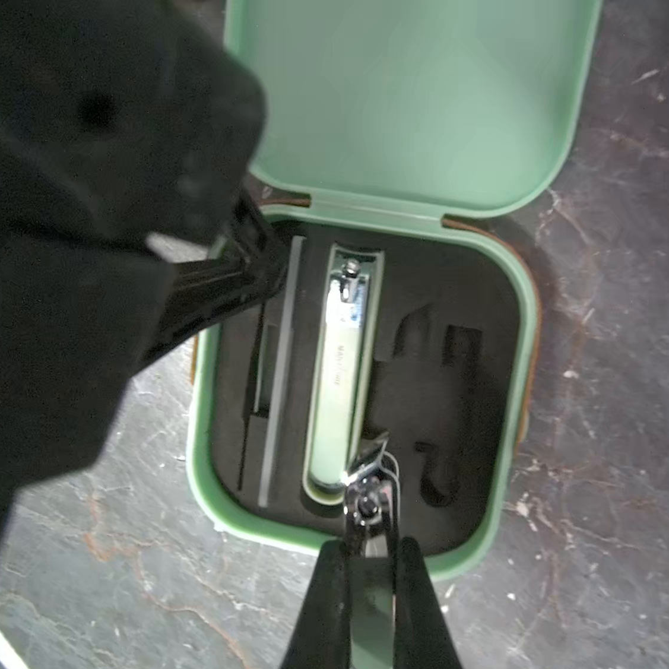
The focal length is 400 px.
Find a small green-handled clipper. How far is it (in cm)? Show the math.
Location: (344, 357)
Opposite edges: (326, 504), (357, 251)
Size in the image = √((357 − 326)² + (504 − 251)²) = 255 px
Physical size ≈ 8.8 cm
Distance from the camera = focal length × physical size / size in the image = 400 × 8.8 / 255 = 13.8 cm
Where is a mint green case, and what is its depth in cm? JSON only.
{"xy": [424, 97], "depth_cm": 13.6}
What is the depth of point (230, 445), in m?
0.149
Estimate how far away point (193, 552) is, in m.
0.162
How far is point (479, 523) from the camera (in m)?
0.145
